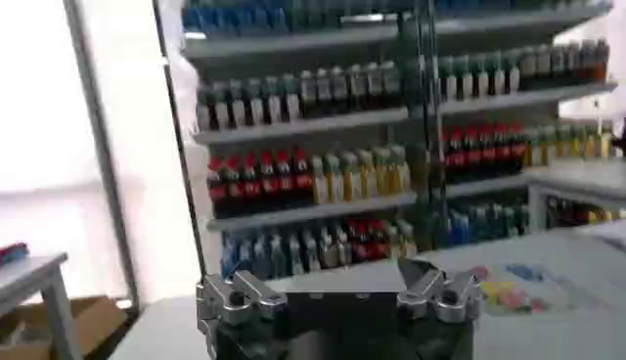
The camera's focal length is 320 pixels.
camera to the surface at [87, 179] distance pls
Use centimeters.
187.0 cm

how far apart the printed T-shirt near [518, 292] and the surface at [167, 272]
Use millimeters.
1972 mm

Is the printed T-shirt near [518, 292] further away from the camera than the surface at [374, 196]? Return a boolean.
false

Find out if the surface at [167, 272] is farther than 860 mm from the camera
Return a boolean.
true

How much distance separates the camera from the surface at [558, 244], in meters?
0.591 m

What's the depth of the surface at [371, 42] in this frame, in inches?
54.4 in

